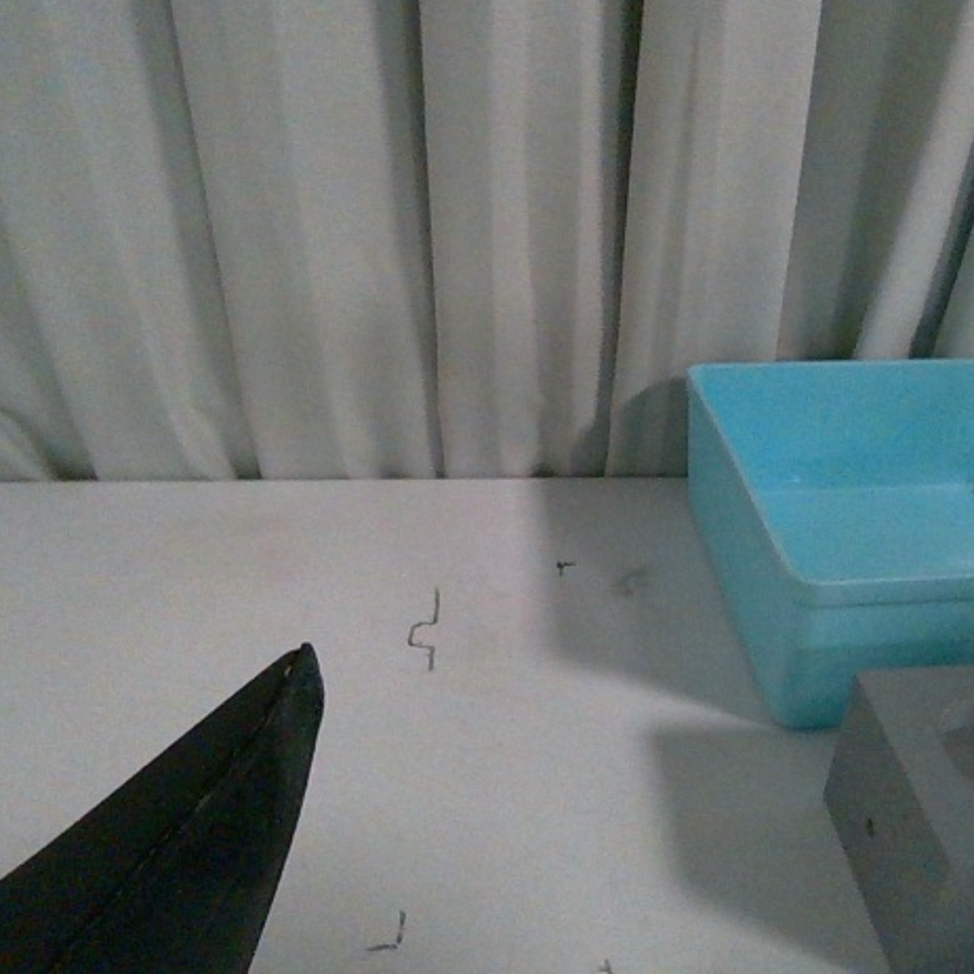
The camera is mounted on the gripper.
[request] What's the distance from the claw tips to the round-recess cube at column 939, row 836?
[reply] I'd put it at 238 millimetres.
